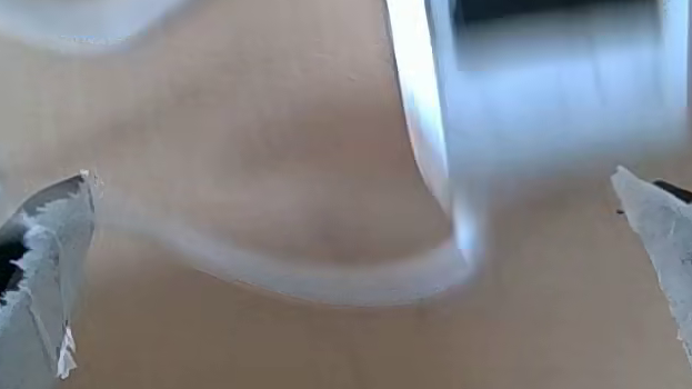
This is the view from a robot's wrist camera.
the point at (518, 65) depth estimate:
0.166 metres
direct distance the point at (332, 356)–the point at (630, 157):
0.088 metres
farther object (the point at (19, 149) | the point at (630, 157)):
the point at (630, 157)
the point at (404, 312) / the point at (462, 242) distance:
0.023 metres
the point at (167, 101) camera range:
0.157 metres
